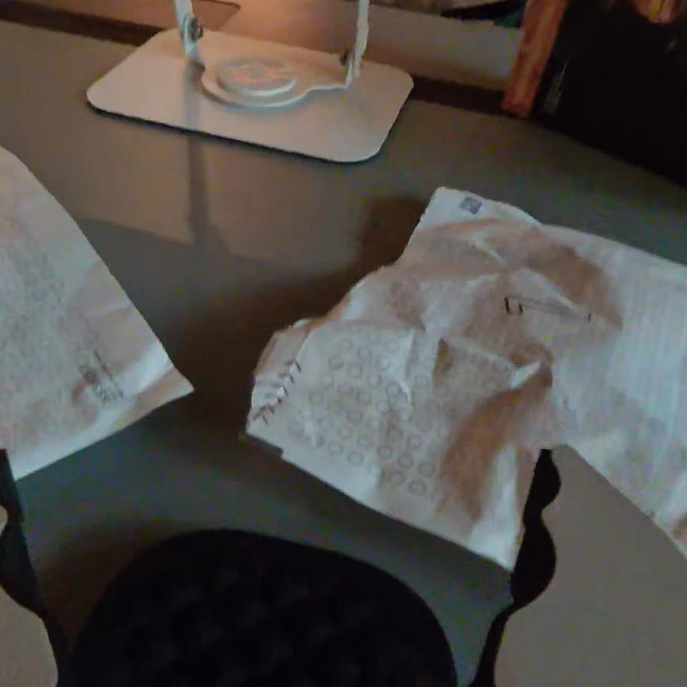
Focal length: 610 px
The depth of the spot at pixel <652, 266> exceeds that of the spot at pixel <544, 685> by 28 centimetres.
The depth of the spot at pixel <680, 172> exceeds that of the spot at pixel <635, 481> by 25 centimetres.
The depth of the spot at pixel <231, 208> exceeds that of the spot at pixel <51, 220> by 9 centimetres.
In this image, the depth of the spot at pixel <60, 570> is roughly 21 centimetres.
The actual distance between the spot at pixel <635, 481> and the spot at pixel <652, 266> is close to 16 centimetres.
